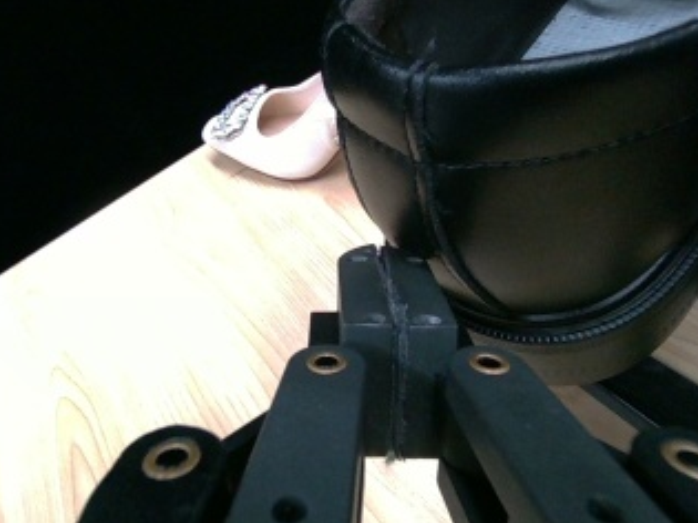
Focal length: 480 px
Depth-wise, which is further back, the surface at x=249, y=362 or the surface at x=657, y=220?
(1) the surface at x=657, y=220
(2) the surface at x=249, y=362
2
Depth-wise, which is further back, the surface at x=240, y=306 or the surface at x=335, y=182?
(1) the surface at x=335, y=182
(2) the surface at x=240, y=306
1
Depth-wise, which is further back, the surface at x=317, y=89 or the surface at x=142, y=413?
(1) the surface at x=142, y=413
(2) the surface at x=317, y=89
2
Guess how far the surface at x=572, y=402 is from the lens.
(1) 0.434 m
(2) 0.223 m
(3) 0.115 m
2
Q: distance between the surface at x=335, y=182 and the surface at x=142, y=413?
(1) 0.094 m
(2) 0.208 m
2
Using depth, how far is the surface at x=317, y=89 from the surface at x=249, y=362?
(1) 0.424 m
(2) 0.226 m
2
